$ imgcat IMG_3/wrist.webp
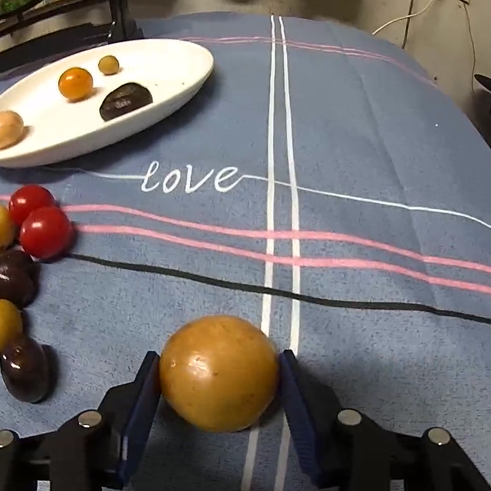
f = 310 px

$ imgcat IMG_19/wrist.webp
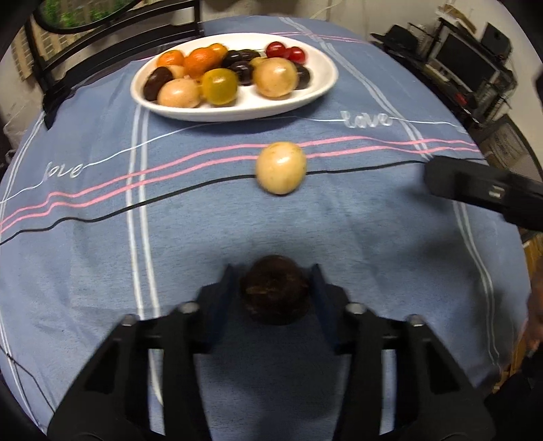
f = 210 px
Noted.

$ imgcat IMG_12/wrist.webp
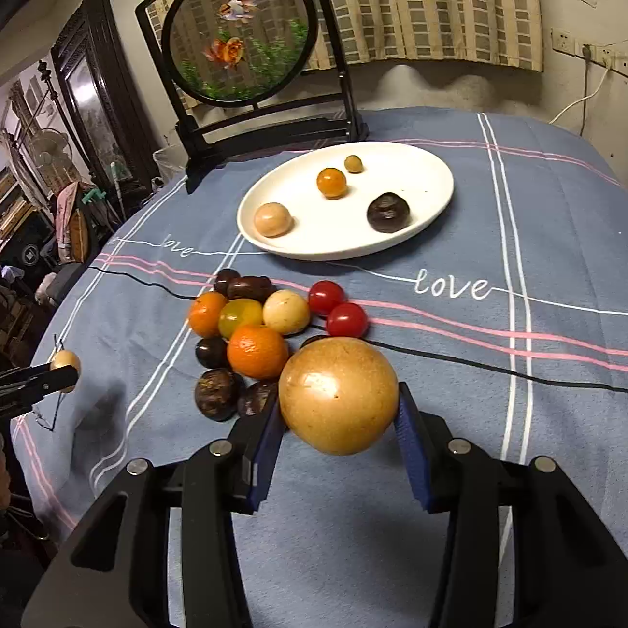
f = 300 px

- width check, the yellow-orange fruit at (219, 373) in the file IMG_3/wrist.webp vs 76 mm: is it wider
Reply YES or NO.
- NO
